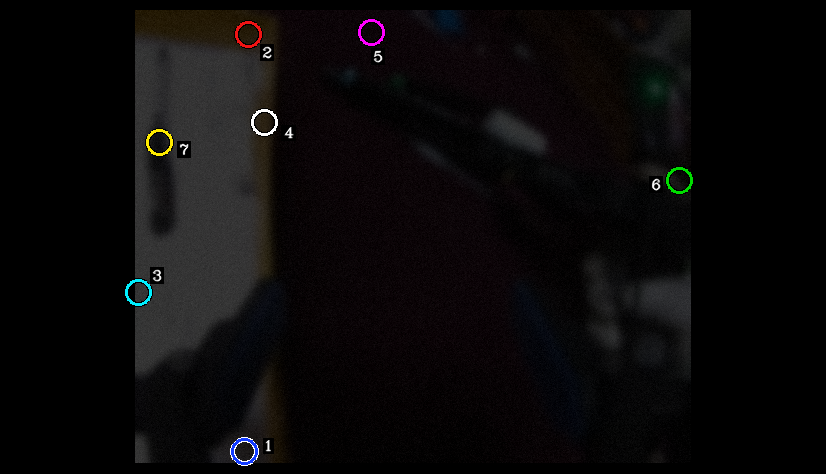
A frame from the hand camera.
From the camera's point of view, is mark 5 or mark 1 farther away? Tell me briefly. Looks like mark 5.
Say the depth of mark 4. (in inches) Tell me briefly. The camera is 7.3 inches from mark 4.
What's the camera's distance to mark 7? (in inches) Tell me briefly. It's 6.8 inches away.
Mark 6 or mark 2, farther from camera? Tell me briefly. Mark 2 is more distant.
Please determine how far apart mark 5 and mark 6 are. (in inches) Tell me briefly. ~12.9 inches
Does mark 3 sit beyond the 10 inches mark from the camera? No.
